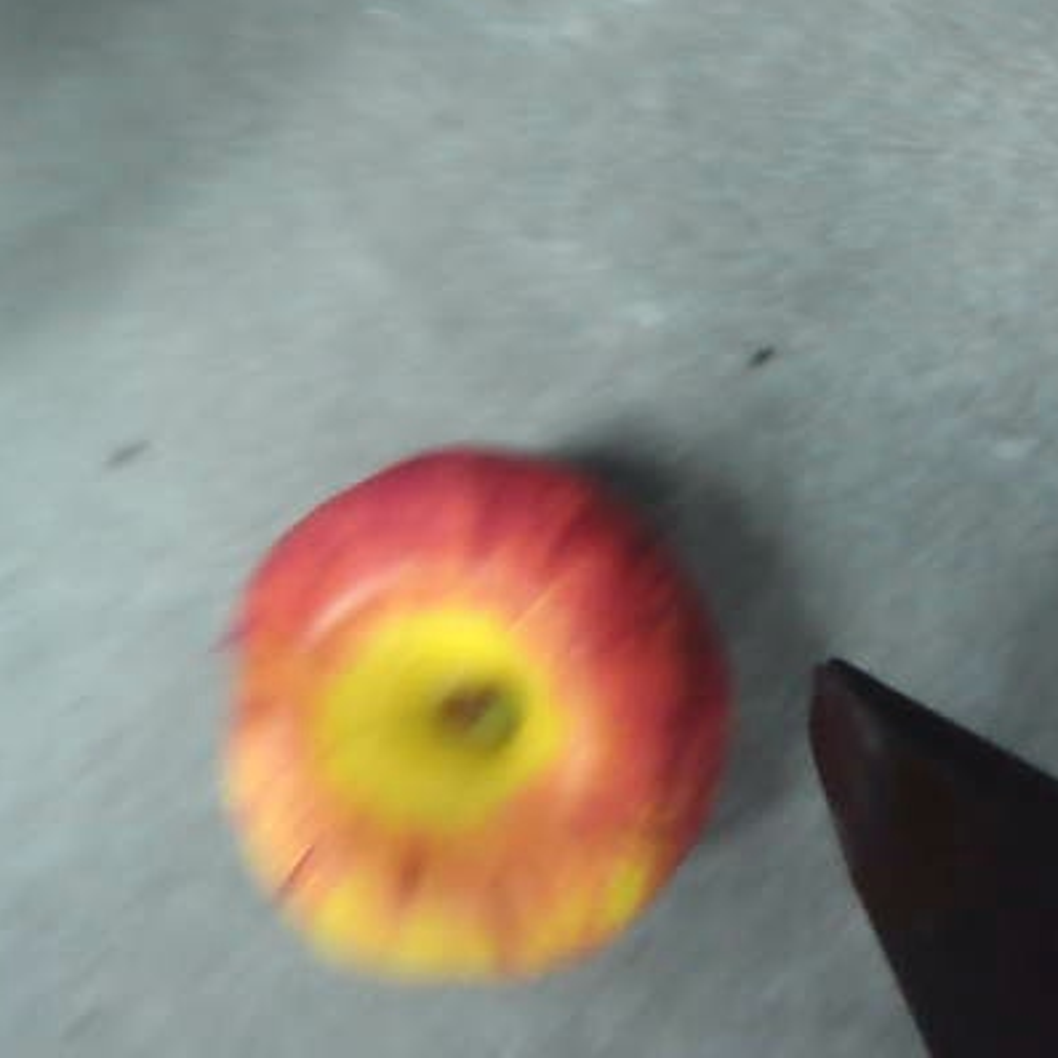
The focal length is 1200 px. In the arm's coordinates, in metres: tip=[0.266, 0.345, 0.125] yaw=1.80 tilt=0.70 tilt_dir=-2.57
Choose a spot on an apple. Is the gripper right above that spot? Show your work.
Apple: pixel (478, 731)
Spot straight below the gripper: (455, 714)
Gap right in the image: about 0.004 m
Gap up in the image: about -0.002 m
Image right, in the arm's axes = (cos(yaw), sin(yaw)) = (cos(1.80), sin(1.80)) = (-0.227, 0.974)
Image up, in the arm's axes = (-sin(yaw), cos(yaw)) = (-0.974, -0.227)
Move = gap right * image right + gap up * image up = 0.004 * (-0.227, 0.974) + (-0.002) * (-0.974, -0.227) = (0.001, 0.004) m
New position = tip + move = (0.266, 0.345) + (0.001, 0.004) = (0.267, 0.349) m
Distance to move = sqrt(0.001^2 + 0.004^2) = 0.004 m
Lined up (within 0.02 m)? 0.004 < 0.02, so yes
